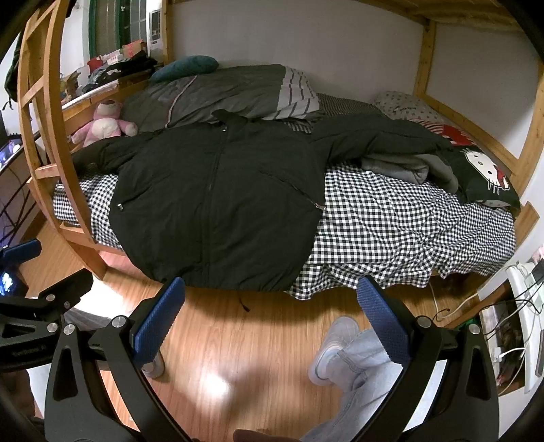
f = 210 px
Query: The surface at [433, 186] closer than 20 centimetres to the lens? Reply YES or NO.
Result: NO
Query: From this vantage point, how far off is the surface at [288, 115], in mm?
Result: 801
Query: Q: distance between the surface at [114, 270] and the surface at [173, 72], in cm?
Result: 117.1
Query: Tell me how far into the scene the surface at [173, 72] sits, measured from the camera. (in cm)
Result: 90.6
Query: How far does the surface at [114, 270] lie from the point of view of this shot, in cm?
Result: 86.6
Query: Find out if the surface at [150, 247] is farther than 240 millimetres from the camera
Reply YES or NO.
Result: YES
